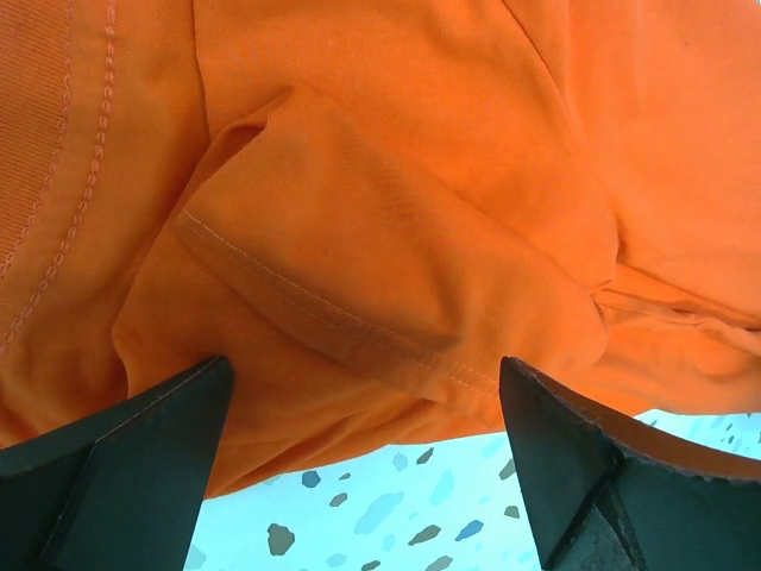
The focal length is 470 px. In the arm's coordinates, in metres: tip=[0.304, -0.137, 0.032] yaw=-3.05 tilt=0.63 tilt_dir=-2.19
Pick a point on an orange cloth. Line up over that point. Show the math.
Orange cloth: at (360, 199)
Going straight down, the gripper lands at: (360, 363)
Gap right in the image: about 0.004 m
Gap up in the image: about 0.052 m
Image right, in the arm's axes = (cos(yaw), sin(yaw)) = (cos(-3.05), sin(-3.05)) = (-0.996, -0.091)
Image up, in the arm's axes = (-sin(yaw), cos(yaw)) = (0.091, -0.996)
Move = gap right * image right + gap up * image up = 0.004 * (-0.996, -0.091) + 0.052 * (0.091, -0.996) = (0.001, -0.052) m
Goal = tip + move = (0.304, -0.137) + (0.001, -0.052) = (0.305, -0.189) m
Length of the move = sqrt(0.001^2 + (-0.052)^2) = 0.052 m
Lined up before the move (within 0.02 m)? 0.052 >= 0.02, so no
